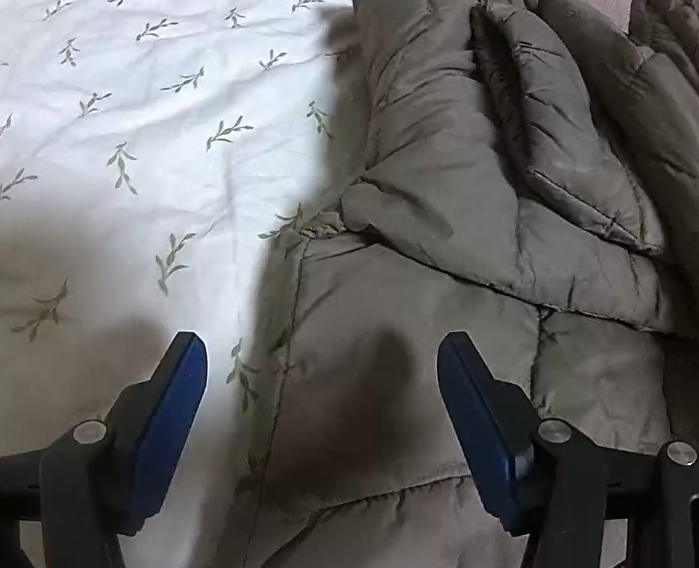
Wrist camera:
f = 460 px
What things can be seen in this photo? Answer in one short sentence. There is a white fabric with a green leaf print, a grey-brown quilted padded item, and two gripper fingers with blue pads.
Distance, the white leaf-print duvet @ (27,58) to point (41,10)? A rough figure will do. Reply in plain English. Best guess: 0.05 metres.
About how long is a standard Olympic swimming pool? 50 metres
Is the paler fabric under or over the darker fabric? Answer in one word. Under
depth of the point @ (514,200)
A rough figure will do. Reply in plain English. 0.17 metres, roughly.
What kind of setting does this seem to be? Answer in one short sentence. It looks like the top of a bed or a similar soft, cloth-covered surface.
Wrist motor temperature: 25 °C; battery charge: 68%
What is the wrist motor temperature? 25 °C
